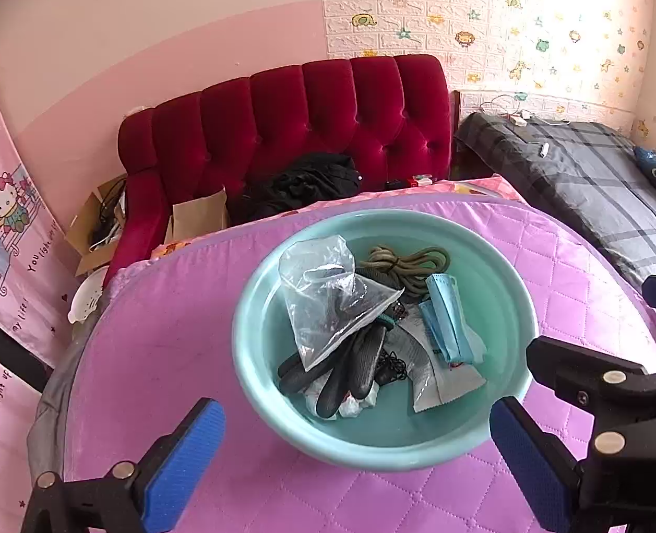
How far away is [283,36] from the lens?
951 mm

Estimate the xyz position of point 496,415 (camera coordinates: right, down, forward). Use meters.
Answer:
(0.061, 0.053, 0.095)

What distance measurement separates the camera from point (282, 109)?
1011mm

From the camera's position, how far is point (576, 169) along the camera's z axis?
0.935 m

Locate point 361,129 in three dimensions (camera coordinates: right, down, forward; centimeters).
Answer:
(11.1, -50.0, 108.5)

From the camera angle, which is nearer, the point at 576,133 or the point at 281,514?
the point at 281,514

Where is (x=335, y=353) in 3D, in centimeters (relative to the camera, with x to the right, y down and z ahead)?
(0.6, 7.5, 27.1)

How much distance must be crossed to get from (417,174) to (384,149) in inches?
6.68

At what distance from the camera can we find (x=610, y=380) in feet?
0.187

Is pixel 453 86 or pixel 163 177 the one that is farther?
pixel 453 86

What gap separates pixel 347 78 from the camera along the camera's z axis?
0.997 m

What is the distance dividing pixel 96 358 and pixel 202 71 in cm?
106.5

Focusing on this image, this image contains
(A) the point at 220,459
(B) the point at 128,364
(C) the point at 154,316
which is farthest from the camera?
(C) the point at 154,316

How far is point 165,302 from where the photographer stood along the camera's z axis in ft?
1.386

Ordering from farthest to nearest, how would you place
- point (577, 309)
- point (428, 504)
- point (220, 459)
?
point (577, 309) → point (220, 459) → point (428, 504)

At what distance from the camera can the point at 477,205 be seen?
1.588 ft

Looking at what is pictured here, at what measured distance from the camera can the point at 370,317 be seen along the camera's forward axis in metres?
0.249

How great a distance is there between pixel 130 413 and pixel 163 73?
1174mm

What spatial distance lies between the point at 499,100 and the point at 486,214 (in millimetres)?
1130

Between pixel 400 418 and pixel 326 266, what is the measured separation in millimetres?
163

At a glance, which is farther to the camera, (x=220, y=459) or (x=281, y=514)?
(x=220, y=459)

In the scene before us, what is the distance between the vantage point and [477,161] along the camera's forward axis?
124.4 centimetres

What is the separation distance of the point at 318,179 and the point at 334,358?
2.577 ft
